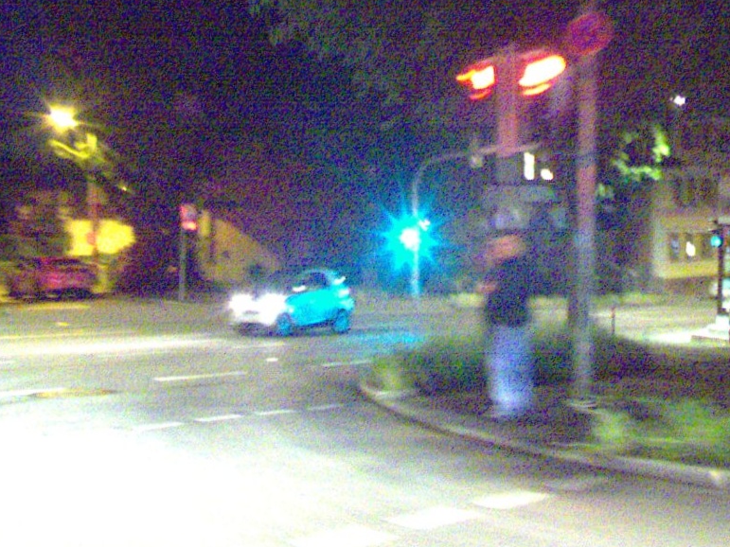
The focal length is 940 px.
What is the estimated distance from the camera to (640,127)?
18213 millimetres

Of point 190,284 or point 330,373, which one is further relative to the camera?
point 190,284

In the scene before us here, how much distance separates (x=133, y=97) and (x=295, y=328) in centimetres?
2154

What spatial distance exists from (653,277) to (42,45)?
3251cm

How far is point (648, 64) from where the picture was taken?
467 inches

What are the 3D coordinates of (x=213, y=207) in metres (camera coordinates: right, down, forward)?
(-7.70, -3.28, 47.96)

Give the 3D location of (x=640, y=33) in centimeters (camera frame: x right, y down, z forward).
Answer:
(314, -266, 1070)

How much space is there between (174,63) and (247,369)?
28.9 metres

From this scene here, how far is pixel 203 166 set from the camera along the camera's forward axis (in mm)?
47765

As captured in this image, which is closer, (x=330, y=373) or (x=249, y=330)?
(x=330, y=373)

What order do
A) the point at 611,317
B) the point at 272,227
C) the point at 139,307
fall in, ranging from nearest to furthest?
the point at 611,317, the point at 139,307, the point at 272,227

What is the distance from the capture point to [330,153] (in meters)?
40.2

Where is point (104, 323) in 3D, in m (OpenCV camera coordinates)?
(-6.21, 1.14, 22.51)

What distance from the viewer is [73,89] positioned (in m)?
39.6

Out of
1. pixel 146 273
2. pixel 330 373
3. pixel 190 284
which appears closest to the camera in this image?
pixel 330 373

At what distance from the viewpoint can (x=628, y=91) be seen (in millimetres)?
12547

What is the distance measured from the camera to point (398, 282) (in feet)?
130

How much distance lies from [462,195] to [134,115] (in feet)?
48.9

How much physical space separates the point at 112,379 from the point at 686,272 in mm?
45926

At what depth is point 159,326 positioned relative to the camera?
21455 millimetres

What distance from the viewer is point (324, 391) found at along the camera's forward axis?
11.0 m

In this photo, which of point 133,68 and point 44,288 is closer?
point 44,288

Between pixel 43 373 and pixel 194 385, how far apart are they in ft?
8.34
